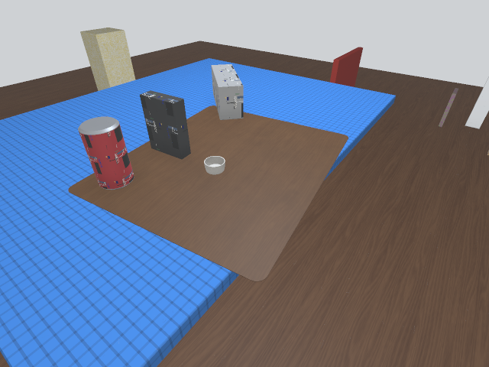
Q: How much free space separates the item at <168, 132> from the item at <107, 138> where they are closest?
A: Approx. 0.093 meters.
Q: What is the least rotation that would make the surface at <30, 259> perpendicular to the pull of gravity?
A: Approx. 0°.
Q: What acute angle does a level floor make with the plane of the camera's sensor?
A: Approx. 53°.
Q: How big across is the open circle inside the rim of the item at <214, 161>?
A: Approx. 0.040 meters.
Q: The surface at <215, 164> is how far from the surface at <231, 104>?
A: Approx. 0.239 meters.
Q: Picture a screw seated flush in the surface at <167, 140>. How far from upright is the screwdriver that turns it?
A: Approx. 90°.
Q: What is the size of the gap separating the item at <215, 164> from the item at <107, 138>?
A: Approx. 0.140 meters.
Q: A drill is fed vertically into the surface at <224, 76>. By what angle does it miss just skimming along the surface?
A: Approx. 90°.
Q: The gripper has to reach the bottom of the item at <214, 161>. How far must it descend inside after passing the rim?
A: Approx. 0.018 meters.
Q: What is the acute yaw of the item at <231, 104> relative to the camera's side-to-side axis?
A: Approx. 80°.
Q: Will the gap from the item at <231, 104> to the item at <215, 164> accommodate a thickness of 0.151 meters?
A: Yep.
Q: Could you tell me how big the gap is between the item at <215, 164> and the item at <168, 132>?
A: Approx. 0.063 meters.
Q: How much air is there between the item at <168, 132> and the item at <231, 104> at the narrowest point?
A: Approx. 0.180 meters.
